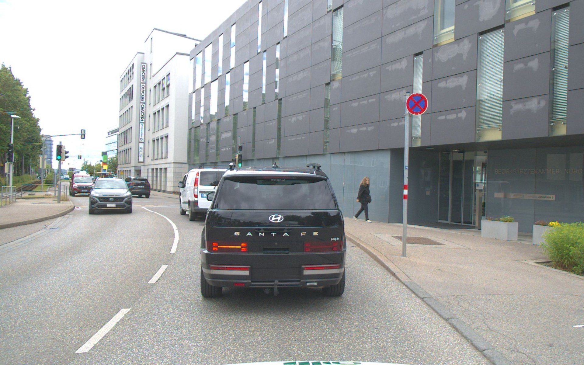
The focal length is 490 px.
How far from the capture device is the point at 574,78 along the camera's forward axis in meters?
12.2

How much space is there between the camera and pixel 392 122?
744 inches

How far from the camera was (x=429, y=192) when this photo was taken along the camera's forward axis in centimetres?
1987

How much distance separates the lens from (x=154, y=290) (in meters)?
6.92

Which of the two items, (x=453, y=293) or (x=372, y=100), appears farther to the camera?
(x=372, y=100)

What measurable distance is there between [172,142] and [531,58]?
4559 cm

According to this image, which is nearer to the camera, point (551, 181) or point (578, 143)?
point (578, 143)

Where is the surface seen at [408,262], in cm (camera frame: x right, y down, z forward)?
(203, 142, 888)

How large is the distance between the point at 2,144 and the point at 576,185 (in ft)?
187

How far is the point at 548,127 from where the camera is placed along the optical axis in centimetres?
1290

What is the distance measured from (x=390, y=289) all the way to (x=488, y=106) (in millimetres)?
9654

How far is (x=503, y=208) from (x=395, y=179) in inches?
158

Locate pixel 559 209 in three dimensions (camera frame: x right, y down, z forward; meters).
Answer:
(8.54, 0.92, 15.97)

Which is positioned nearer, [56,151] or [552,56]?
[552,56]

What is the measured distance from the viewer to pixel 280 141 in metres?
28.7

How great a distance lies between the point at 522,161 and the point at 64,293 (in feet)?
50.1

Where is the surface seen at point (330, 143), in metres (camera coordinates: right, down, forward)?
(1.60, -1.60, 23.02)

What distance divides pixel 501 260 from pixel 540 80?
596cm

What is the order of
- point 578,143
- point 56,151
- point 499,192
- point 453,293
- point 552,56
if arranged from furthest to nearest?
point 56,151
point 499,192
point 578,143
point 552,56
point 453,293

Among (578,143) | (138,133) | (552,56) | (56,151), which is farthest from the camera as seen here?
(138,133)

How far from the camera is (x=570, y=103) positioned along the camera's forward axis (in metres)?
12.3

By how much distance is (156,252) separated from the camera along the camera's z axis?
34.4 ft

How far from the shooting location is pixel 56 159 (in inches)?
1108
